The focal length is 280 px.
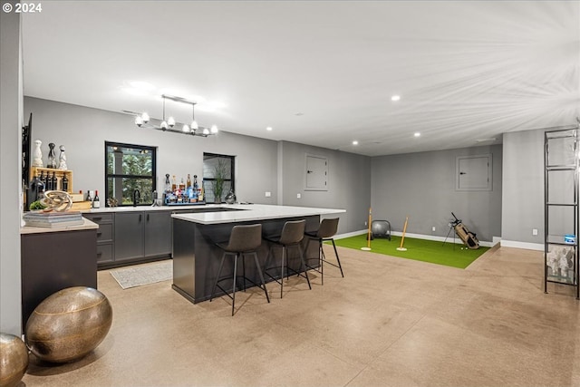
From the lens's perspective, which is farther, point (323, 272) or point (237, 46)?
point (323, 272)

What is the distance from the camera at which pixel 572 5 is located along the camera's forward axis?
79.1 inches

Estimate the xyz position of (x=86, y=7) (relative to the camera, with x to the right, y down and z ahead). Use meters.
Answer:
(-1.50, -1.37, 2.08)

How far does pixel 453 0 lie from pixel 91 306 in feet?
10.9

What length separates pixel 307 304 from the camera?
3168 millimetres

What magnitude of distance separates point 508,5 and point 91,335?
3759 millimetres

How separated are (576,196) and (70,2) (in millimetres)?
5441

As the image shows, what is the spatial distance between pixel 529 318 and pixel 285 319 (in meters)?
2.44

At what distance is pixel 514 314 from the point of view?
9.65ft

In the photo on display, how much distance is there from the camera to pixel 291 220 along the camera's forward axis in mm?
4301

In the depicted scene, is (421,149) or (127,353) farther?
(421,149)

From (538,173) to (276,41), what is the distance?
237 inches

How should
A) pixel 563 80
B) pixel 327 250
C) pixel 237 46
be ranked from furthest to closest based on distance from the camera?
pixel 327 250, pixel 563 80, pixel 237 46

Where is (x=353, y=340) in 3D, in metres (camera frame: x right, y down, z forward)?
(0.54, 1.25, 2.40)

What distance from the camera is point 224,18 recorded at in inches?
86.7

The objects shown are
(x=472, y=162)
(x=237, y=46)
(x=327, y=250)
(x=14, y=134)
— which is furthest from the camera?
(x=472, y=162)

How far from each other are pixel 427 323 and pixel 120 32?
12.5 ft

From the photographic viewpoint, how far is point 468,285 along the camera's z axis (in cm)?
385

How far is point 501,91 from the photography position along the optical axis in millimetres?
3666

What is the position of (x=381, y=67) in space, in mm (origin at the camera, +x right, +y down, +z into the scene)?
(982, -1345, 3020)

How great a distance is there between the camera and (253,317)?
2.80m

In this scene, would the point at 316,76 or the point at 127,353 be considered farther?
the point at 316,76

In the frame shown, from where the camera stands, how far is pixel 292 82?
349 cm
